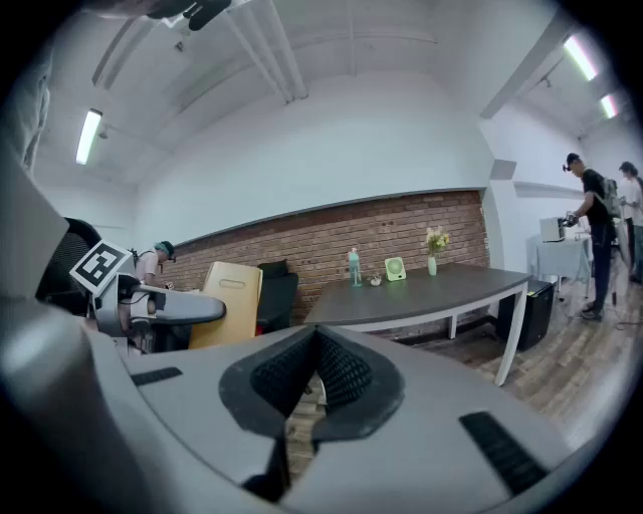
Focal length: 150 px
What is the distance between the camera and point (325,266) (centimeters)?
140.8 centimeters
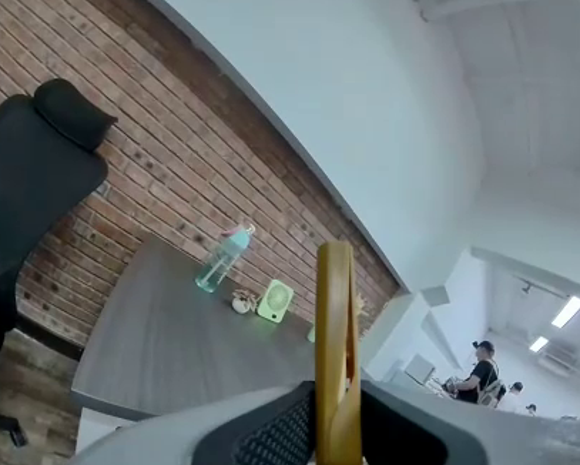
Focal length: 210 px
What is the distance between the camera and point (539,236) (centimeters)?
107.8 centimeters
